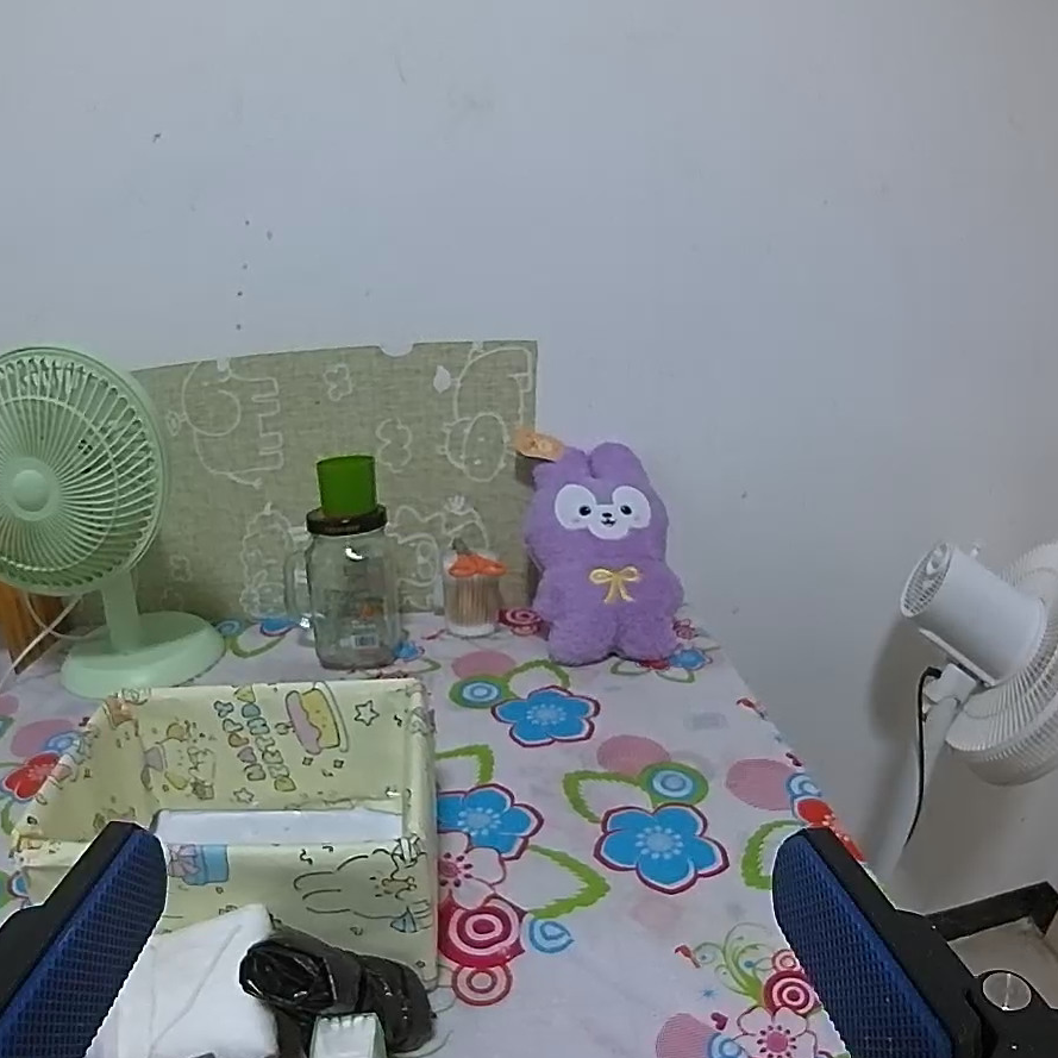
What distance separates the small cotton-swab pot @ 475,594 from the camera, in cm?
70.0cm.

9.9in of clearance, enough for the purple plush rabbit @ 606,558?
Yes.

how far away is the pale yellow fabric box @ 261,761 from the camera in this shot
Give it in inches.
17.0in.

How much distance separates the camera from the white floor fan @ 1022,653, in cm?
61.0cm.

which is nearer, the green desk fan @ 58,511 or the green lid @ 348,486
The green desk fan.

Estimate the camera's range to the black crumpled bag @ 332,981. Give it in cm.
23.7cm.

